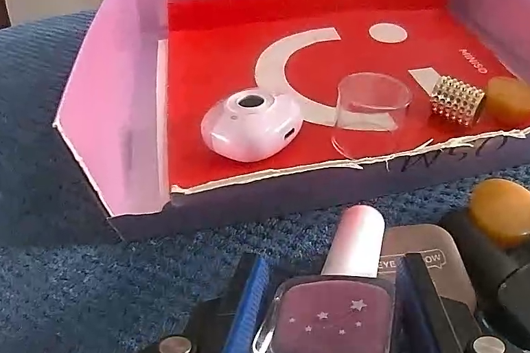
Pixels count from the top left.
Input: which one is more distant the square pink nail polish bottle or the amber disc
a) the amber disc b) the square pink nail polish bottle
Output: a
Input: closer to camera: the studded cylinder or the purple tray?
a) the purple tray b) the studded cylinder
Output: a
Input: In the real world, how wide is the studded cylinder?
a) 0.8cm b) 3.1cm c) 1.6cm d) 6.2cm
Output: b
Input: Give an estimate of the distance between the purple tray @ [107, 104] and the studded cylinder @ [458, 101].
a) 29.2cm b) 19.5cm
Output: b
